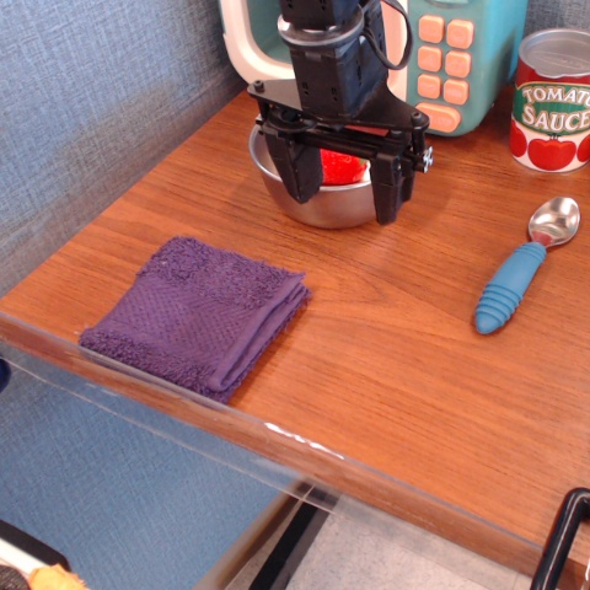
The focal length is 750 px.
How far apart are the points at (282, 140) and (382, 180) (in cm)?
6.0
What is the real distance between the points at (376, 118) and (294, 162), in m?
0.07
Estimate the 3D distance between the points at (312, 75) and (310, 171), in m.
0.08
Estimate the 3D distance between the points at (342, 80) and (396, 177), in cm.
5.5
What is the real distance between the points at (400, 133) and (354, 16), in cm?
6.0
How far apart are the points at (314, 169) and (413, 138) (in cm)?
8.3
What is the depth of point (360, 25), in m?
0.34
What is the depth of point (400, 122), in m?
0.36
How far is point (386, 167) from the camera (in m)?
0.37
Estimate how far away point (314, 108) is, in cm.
37.2
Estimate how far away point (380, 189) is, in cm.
38.6
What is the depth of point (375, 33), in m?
0.37
